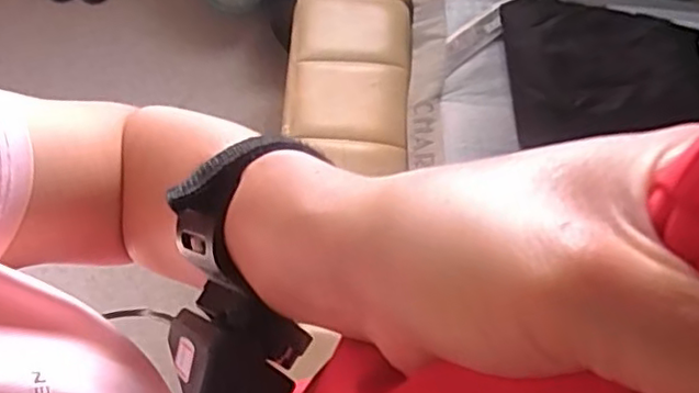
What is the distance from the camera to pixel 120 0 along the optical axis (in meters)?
1.706

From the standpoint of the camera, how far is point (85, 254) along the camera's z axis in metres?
0.312

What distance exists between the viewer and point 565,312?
122 mm

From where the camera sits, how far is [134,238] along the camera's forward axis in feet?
1.015

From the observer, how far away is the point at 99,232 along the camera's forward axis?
30.4 centimetres

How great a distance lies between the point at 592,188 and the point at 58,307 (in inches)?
7.66

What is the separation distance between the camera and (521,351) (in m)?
0.130

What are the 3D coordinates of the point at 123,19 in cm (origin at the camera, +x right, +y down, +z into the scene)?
(-60.7, -47.6, 170.4)

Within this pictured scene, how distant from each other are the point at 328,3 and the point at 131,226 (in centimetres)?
107.7

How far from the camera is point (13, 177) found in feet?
0.782

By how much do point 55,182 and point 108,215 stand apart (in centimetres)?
4.1

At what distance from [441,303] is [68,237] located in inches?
8.27

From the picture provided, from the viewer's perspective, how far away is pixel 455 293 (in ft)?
0.438

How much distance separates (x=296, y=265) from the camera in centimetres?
23.3

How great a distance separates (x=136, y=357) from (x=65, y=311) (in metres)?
0.045

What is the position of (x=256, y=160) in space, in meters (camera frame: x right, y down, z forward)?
(-0.033, -0.013, 0.234)

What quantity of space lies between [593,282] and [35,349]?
192mm

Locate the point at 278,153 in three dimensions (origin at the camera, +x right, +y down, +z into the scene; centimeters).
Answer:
(-2.6, -1.5, 23.5)
